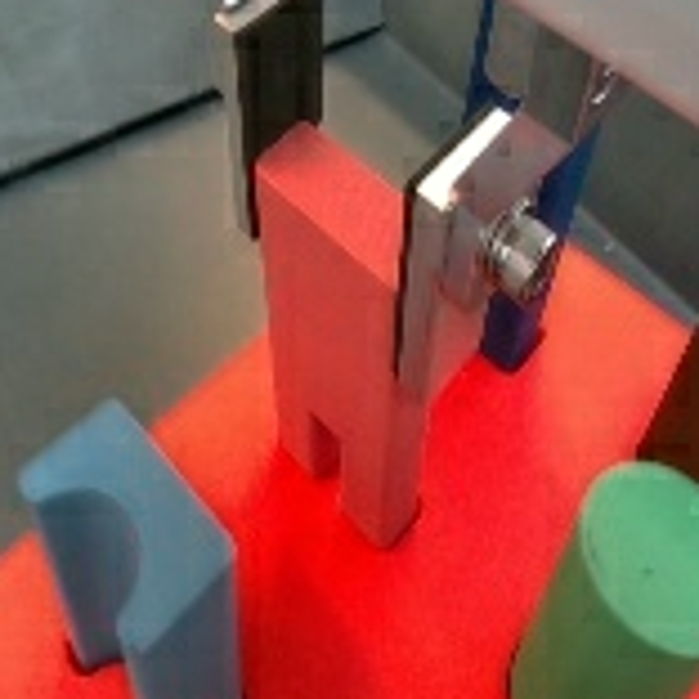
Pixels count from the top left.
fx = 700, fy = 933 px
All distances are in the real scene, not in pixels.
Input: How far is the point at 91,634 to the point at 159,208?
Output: 8.0 inches.
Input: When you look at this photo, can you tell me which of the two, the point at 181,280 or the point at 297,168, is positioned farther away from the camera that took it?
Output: The point at 181,280.
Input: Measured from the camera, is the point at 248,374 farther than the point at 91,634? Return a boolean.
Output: True
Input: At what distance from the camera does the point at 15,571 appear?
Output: 6.7 inches.
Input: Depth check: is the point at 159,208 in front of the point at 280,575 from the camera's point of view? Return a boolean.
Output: False
